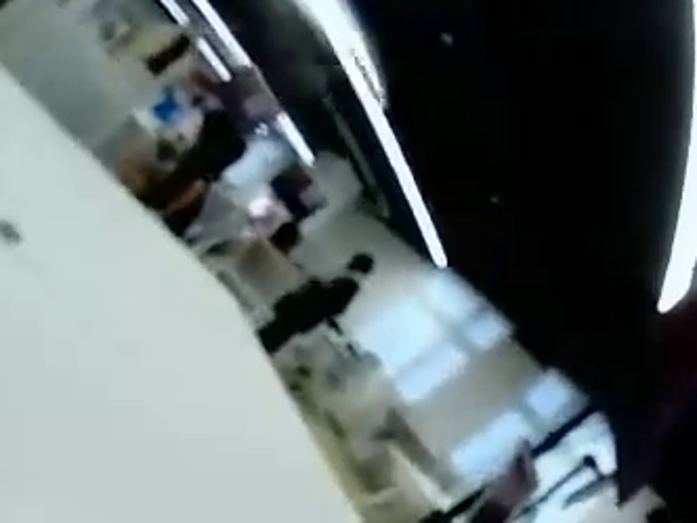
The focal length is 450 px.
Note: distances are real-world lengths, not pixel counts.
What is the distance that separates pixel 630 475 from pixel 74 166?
134.8 centimetres

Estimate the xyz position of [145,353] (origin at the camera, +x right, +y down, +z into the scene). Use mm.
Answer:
(-233, 94, 459)

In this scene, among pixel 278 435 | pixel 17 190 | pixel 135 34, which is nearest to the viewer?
pixel 17 190

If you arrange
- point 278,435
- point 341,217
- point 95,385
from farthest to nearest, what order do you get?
point 341,217 > point 278,435 > point 95,385

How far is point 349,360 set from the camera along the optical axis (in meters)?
3.86

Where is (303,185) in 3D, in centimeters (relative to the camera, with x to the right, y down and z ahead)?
(-37.1, -63.9, 363.6)

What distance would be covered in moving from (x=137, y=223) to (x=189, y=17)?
5.02 meters

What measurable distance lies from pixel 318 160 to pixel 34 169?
574.1 cm

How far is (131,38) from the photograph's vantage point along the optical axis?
2.02 meters

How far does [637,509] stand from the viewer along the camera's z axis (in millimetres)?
3061

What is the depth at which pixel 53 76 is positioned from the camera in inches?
31.26

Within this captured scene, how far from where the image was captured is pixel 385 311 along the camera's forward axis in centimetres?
541.4

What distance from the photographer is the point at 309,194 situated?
12.237ft

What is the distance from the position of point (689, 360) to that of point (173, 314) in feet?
3.26

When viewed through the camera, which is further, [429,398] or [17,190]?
[429,398]

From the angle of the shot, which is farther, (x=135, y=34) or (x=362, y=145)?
(x=362, y=145)

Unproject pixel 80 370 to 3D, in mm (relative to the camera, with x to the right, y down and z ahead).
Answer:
(-229, 78, 317)

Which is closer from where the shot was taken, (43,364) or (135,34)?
(43,364)

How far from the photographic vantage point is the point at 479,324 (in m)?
4.95

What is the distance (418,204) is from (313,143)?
1938mm

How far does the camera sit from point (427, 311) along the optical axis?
5.26 meters

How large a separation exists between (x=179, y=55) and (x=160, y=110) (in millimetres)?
2258

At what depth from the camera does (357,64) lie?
3.78 meters
